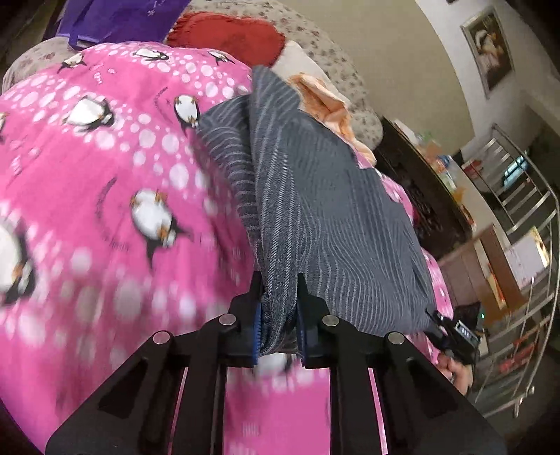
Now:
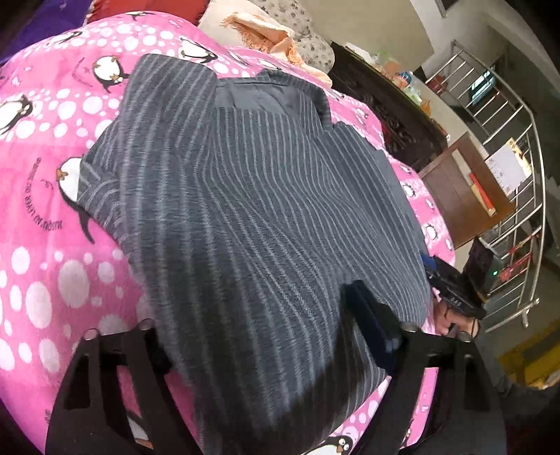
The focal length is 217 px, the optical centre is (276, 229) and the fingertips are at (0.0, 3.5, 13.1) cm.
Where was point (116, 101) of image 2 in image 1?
[191, 148]
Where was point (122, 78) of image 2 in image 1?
[198, 123]
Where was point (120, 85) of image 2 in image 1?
[195, 132]
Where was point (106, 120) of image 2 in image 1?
[181, 163]
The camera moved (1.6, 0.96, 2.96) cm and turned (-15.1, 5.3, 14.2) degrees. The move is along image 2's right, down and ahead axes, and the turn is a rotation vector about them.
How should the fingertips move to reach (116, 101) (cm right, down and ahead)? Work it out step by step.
Same point in image 1: (191, 148)
Lens distortion: too large to triangulate
Depth ≈ 12.1 cm
Right of the camera ≈ -13.6 cm
Down from the camera ≈ -10.8 cm
From the fingertips = (right, down, depth) - fingertips = (-13.6, -10.8, 12.1) - (0.0, 3.5, 13.1) = (-13.6, -14.3, -1.0) cm
Would the fingertips close on that exact spot? no
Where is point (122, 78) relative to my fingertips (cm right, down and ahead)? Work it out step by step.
Same point in image 1: (198, 123)
Lens distortion: too large to triangulate
Depth ≈ 12.9 cm
Right of the camera ≈ -14.9 cm
Down from the camera ≈ -14.6 cm
From the fingertips = (right, down, depth) - fingertips = (-14.9, -14.6, 12.9) - (0.0, 3.5, 13.1) = (-14.9, -18.1, -0.2) cm
Would the fingertips close on that exact spot? no
